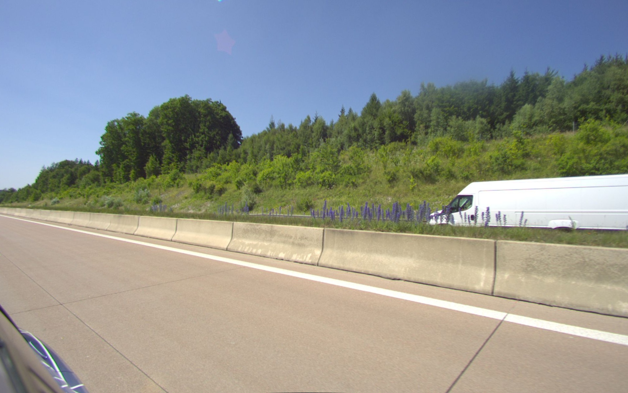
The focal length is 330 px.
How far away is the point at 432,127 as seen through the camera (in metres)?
59.0

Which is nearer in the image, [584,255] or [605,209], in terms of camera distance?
[584,255]

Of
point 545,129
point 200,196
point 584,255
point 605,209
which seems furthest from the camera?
point 200,196

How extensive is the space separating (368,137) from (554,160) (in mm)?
42099

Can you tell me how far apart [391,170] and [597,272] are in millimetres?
35621

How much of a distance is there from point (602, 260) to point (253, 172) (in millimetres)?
57559

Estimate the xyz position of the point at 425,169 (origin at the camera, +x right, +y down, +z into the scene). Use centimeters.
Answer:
(1265, -276, 3549)

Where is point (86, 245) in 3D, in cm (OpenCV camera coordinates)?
(-756, 167, 1110)

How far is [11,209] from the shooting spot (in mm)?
40901

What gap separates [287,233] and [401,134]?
6138 centimetres

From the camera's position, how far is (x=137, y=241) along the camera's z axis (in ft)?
40.0

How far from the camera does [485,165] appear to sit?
32.4 meters

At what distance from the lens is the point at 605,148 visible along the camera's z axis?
1069 inches

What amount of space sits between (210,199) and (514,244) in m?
59.2

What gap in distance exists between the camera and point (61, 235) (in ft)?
48.0

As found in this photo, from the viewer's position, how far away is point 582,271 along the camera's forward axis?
4.42 metres

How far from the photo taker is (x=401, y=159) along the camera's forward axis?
45.7 m

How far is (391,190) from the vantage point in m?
36.8

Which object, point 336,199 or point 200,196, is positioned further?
point 200,196

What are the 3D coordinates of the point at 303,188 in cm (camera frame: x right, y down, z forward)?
(-78, -93, 4651)

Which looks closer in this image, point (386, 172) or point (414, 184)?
point (414, 184)

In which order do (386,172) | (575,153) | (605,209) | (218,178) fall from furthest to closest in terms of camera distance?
(218,178), (386,172), (575,153), (605,209)

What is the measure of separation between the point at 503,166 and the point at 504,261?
31026 mm
